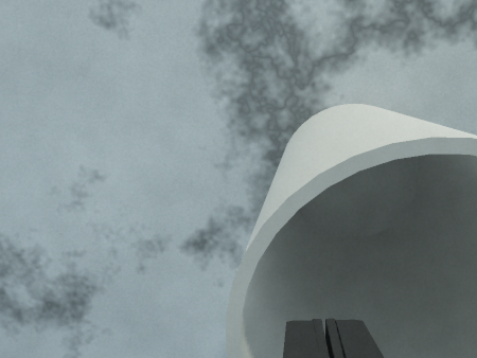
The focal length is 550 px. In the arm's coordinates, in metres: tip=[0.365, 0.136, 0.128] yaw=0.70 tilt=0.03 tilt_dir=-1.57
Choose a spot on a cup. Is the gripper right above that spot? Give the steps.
Cup: at (426, 269)
Going straight down, the gripper lands at: (296, 162)
Offset right in the image ≈ 0.041 m
Offset up in the image ≈ -0.027 m
Image right, in the arm's axes = (cos(yaw), sin(yaw)) = (cos(0.70), sin(0.70)) = (0.765, 0.644)
Image up, in the arm's axes = (-sin(yaw), cos(yaw)) = (-0.644, 0.765)
Move = offset right · image right + offset up · image up = 0.041 · (0.765, 0.644) + (-0.027) · (-0.644, 0.765) = (0.049, 0.006) m
New position = tip + move = (0.365, 0.136) + (0.049, 0.006) = (0.414, 0.142) m
Distance to move = √(0.049² + 0.006²) = 0.049 m
Lined up (within 0.02 m)? 0.049 ≥ 0.02, so no
